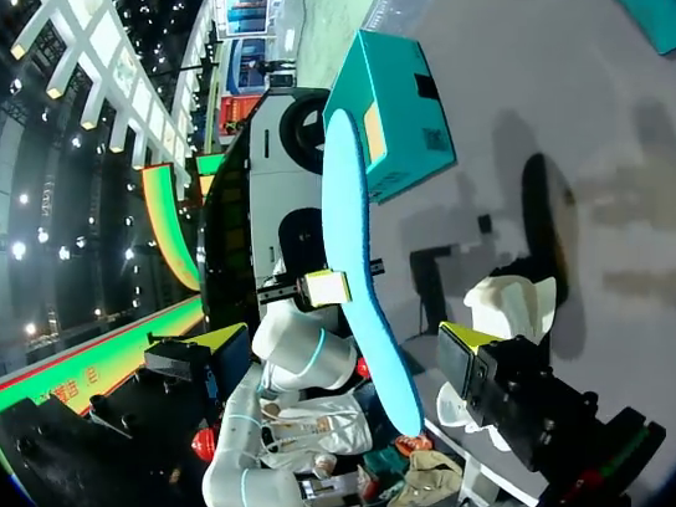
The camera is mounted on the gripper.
closer: the insole located at <357, 260> or the spot at <134, 153>	The insole located at <357, 260>
closer: the spot at <254, 95> or the spot at <267, 114>	The spot at <267, 114>
closer: the spot at <162, 297> or the spot at <121, 292>	The spot at <121, 292>
closer: the spot at <191, 134> or the spot at <538, 287>	The spot at <538, 287>
measured distance the insole located at <357, 260> to the spot at <267, 114>	3.05 metres
the spot at <254, 95> to the spot at <191, 134> straight line	2.12 metres
